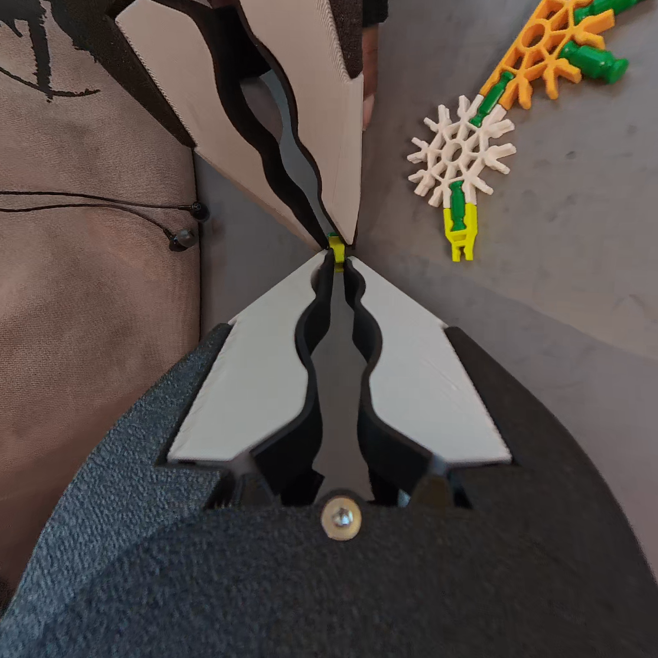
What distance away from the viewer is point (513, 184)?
10.9cm

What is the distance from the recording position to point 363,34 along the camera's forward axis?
0.112 metres

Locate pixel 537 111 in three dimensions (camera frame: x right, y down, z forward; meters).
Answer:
(0.066, -0.069, 0.102)

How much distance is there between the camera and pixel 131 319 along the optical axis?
241 mm

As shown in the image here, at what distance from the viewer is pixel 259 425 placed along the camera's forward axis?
7.2cm

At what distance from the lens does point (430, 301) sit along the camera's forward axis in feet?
0.442

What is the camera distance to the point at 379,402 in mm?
76

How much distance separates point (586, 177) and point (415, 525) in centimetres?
10.5

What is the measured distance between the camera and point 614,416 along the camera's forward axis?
0.099 metres

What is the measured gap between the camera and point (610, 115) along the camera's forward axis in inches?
3.52

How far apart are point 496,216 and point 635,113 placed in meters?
0.043

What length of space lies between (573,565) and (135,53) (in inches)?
6.46

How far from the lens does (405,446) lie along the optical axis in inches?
2.70

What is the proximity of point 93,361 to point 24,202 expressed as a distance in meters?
0.101

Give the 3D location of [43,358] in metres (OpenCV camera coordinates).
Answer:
(-0.164, 0.015, 0.211)

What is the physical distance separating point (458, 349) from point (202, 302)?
22.5cm

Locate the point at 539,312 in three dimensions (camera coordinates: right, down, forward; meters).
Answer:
(0.067, -0.006, 0.108)

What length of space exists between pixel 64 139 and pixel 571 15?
0.266 metres
